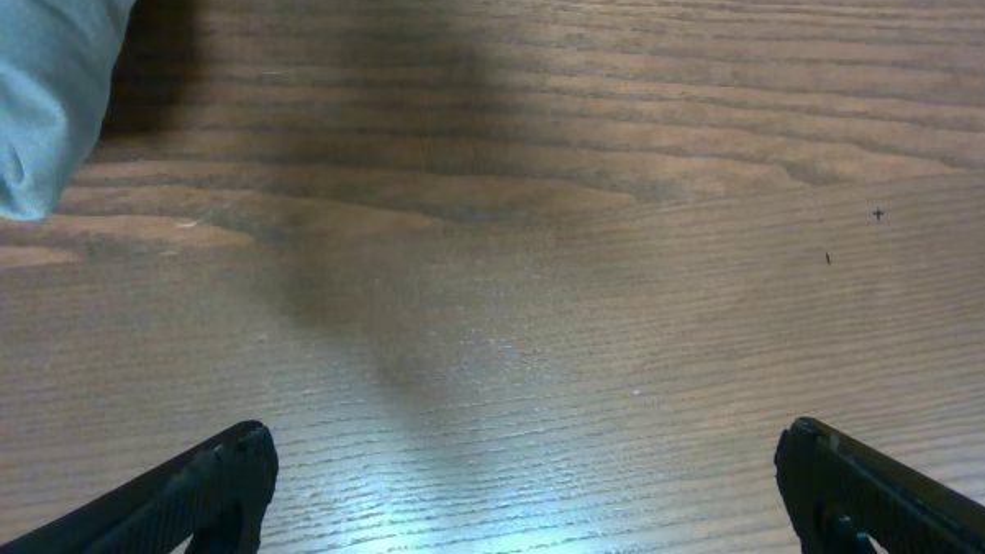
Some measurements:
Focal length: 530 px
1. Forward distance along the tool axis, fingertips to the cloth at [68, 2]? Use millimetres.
79 millimetres forward.
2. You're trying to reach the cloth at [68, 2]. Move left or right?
Easy: left.
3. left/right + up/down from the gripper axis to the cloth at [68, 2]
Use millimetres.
It's 118 millimetres left and 72 millimetres up.
